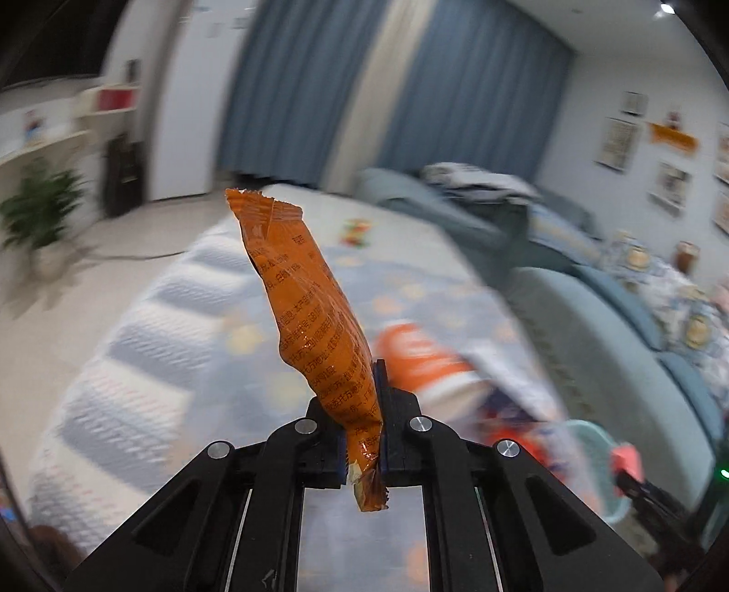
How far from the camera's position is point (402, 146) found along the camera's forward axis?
199.9 cm

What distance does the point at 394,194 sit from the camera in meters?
1.22

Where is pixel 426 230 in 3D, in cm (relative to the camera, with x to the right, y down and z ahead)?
(23.2, -24.8, 103.1)

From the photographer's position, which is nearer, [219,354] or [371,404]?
[371,404]

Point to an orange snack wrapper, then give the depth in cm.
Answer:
[310,315], 6.9 cm

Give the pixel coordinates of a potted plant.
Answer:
[40,214]

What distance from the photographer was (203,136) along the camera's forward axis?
1420 millimetres

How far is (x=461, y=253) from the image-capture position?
1358mm

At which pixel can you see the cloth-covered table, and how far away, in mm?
[150,347], 266 mm

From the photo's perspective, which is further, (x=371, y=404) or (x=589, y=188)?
(x=589, y=188)

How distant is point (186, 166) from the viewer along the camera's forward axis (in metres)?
1.46

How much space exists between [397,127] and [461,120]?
54.8 centimetres

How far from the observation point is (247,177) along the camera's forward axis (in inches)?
80.70

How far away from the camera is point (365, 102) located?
1768mm

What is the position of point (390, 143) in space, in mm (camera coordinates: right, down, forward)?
(206, -1199, 1986)

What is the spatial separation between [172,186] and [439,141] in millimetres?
2023

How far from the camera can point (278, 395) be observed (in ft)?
0.92

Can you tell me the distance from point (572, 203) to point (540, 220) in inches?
37.95

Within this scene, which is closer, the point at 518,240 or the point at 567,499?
the point at 567,499

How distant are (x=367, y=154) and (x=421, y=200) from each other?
3.240ft
